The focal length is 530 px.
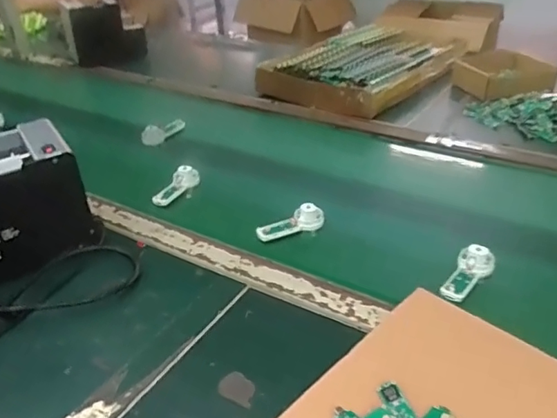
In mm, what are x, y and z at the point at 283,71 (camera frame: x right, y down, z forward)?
(11, -287, 1106)

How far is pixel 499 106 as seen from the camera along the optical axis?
100.7 cm

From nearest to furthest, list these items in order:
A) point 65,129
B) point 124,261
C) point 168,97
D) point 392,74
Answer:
point 124,261, point 392,74, point 168,97, point 65,129

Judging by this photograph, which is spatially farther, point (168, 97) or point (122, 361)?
point (168, 97)

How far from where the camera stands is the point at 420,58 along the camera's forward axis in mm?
1169

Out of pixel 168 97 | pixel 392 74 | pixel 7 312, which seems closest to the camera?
pixel 7 312

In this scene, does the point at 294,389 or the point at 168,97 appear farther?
the point at 168,97

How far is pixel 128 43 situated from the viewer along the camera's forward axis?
4.429 ft

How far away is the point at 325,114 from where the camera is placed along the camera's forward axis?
1.021m

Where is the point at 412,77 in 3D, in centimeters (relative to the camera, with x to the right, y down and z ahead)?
(27.0, -26.4, 106.9)

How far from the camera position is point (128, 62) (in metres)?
1.364

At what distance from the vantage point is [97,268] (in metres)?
0.653

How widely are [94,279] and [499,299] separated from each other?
0.769m

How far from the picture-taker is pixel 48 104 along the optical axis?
1337mm

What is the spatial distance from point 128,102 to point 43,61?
0.335 metres

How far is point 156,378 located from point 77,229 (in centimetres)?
24.3

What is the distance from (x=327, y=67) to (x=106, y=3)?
61.8cm

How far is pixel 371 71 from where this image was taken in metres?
1.048

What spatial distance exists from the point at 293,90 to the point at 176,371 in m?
0.691

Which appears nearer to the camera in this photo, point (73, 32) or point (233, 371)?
point (233, 371)

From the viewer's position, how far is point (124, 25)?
1.333m

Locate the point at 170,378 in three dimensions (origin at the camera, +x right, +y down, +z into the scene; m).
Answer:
(-0.107, 0.167, 0.522)

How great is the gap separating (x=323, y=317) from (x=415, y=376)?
119 mm
